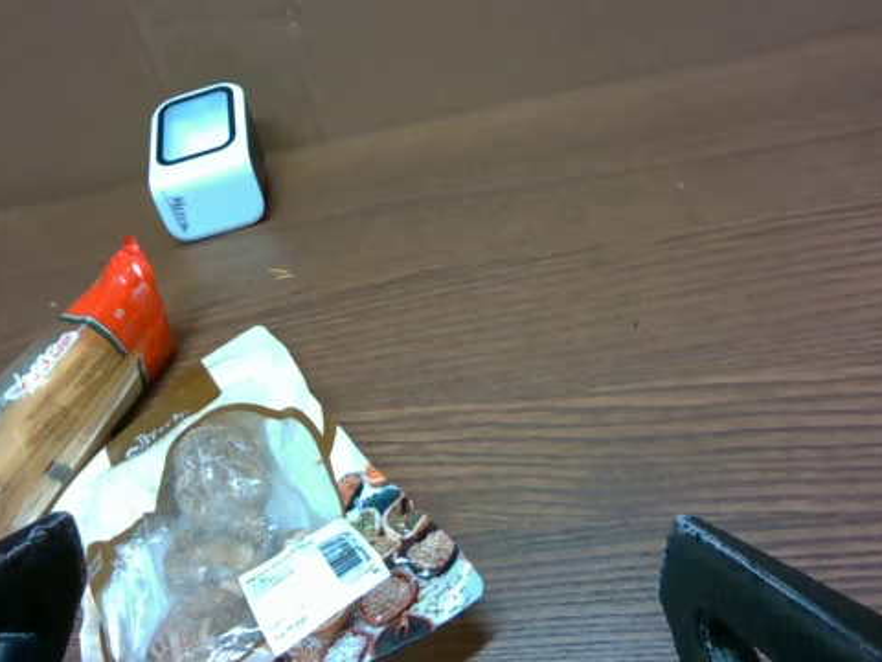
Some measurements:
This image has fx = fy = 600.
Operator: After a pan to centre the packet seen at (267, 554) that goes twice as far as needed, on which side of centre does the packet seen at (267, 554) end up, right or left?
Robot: right
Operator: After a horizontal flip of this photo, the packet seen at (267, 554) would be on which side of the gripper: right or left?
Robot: right
